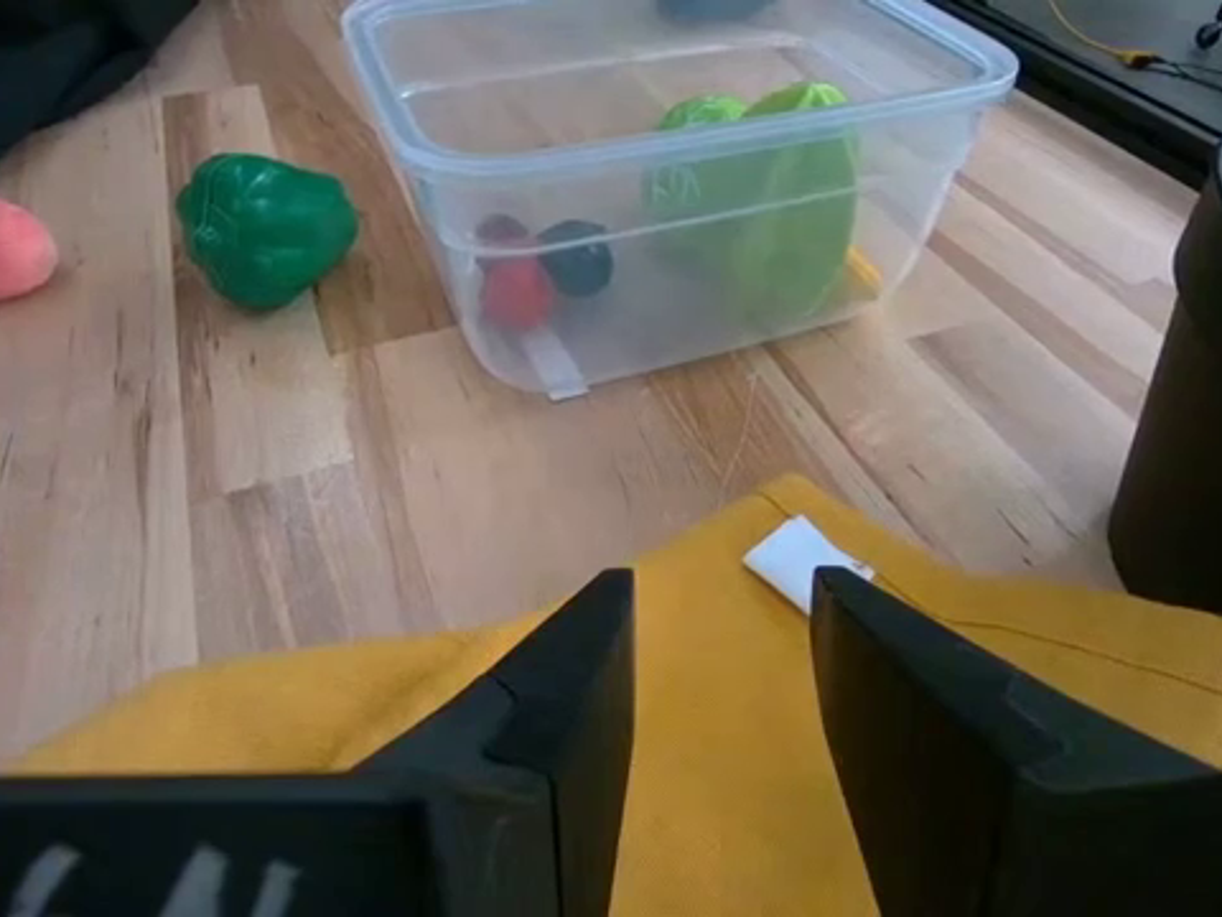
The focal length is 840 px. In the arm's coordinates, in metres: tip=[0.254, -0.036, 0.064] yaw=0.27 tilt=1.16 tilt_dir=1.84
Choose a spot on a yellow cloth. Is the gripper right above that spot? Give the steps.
Yellow cloth: at (737, 836)
Where the gripper would land: (700, 835)
Error right in the image ≈ 0.007 m
Error up in the image ≈ 0.000 m
Image right, in the arm's axes = (cos(yaw), sin(yaw)) = (cos(0.27), sin(0.27)) = (0.964, 0.267)
Image up, in the arm's axes = (-sin(yaw), cos(yaw)) = (-0.267, 0.964)
Move = error right * image right + error up * image up = 0.007 * (0.964, 0.267) + 0.000 * (-0.267, 0.964) = (0.007, 0.002) m
New position = tip + move = (0.254, -0.036) + (0.007, 0.002) = (0.261, -0.034) m
Length of the move = sqrt(0.007^2 + 0.002^2) = 0.007 m
Lined up (within 0.02 m)? 0.007 < 0.02, so yes
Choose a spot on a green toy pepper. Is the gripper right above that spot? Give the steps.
Green toy pepper: at (268, 215)
Where the gripper would land: (700, 835)
Error right in the image ≈ -0.128 m
Error up in the image ≈ 0.170 m
Image right, in the arm's axes = (cos(yaw), sin(yaw)) = (cos(0.27), sin(0.27)) = (0.964, 0.267)
Image up, in the arm's axes = (-sin(yaw), cos(yaw)) = (-0.267, 0.964)
Move = error right * image right + error up * image up = -0.128 * (0.964, 0.267) + 0.170 * (-0.267, 0.964) = (-0.169, 0.130) m
New position = tip + move = (0.254, -0.036) + (-0.169, 0.130) = (0.085, 0.094) m
Length of the move = sqrt((-0.169)^2 + 0.130^2) = 0.213 m
Lined up (within 0.02 m)? 0.213 >= 0.02, so no
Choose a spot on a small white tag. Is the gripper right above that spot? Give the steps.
Small white tag: at (795, 548)
Where the gripper would land: (700, 835)
Error right in the image ≈ 0.023 m
Error up in the image ≈ 0.061 m
Image right, in the arm's axes = (cos(yaw), sin(yaw)) = (cos(0.27), sin(0.27)) = (0.964, 0.267)
Image up, in the arm's axes = (-sin(yaw), cos(yaw)) = (-0.267, 0.964)
Move = error right * image right + error up * image up = 0.023 * (0.964, 0.267) + 0.061 * (-0.267, 0.964) = (0.006, 0.065) m
New position = tip + move = (0.254, -0.036) + (0.006, 0.065) = (0.260, 0.029) m
Length of the move = sqrt(0.006^2 + 0.065^2) = 0.065 m
Lined up (within 0.02 m)? 0.065 >= 0.02, so no
